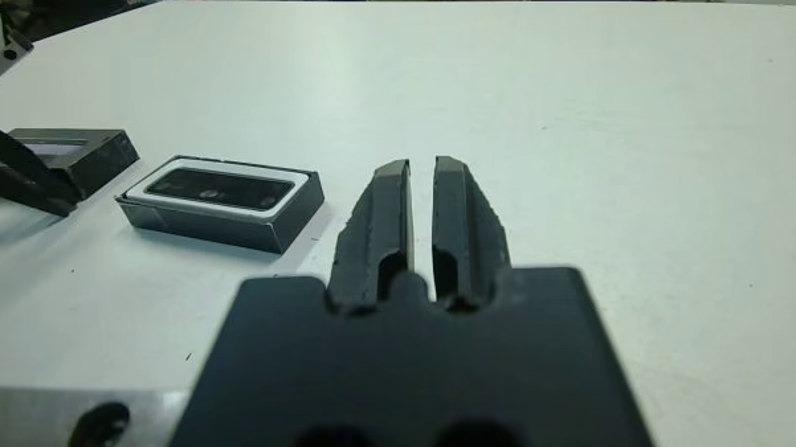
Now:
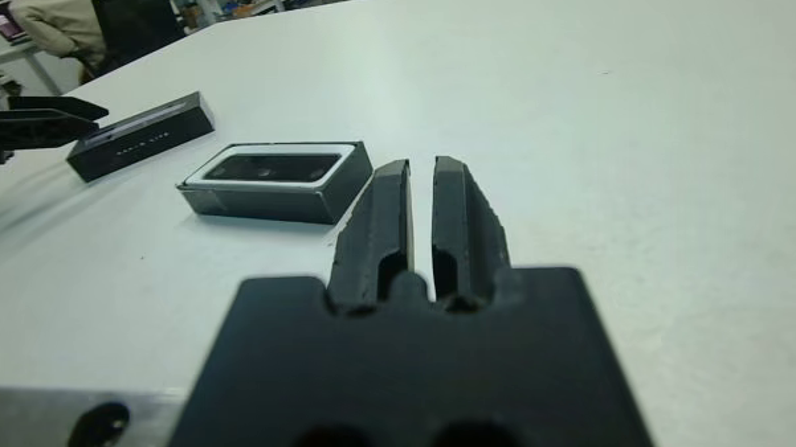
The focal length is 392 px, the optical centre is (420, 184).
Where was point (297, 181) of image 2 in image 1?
[246, 208]
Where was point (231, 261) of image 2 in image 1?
[172, 282]
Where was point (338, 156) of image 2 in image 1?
[291, 185]
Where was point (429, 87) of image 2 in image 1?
[386, 115]
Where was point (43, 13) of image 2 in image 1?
out of view
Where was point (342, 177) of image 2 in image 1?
[294, 209]
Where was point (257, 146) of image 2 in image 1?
[206, 161]
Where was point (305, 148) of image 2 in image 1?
[257, 171]
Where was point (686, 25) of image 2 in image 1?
[619, 90]
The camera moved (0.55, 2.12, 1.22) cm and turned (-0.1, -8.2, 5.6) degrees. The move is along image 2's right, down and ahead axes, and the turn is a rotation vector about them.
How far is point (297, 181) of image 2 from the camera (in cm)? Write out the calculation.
Same point in image 1: (246, 208)
Lens distortion: small
Corrected for the turn = (246, 208) rotated by (0.1, 8.2, -5.6) degrees = (312, 219)
Shift in y = 219 - 181 = 38 px
Pixels from centre = 219 - 184 = 35 px
Depth = (focal length × move down - pixels from centre × move ahead) / shift = (392 × 2.12 - 35 × 1.22) / 38 = (831.04 - 42.7) / 38 = 788.34 / 38 = 20.7 cm
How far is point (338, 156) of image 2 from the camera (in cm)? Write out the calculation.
Same point in image 1: (291, 185)
Lens distortion: small
Corrected for the turn = (291, 185) rotated by (0.1, 8.2, -5.6) degrees = (351, 194)
Shift in y = 194 - 156 = 38 px
Pixels from centre = 194 - 184 = 10 px
Depth = (focal length × move down - pixels from centre × move ahead) / shift = (392 × 2.12 - 10 × 1.22) / 38 = (831.04 - 12.2) / 38 = 818.84 / 38 = 21.5 cm
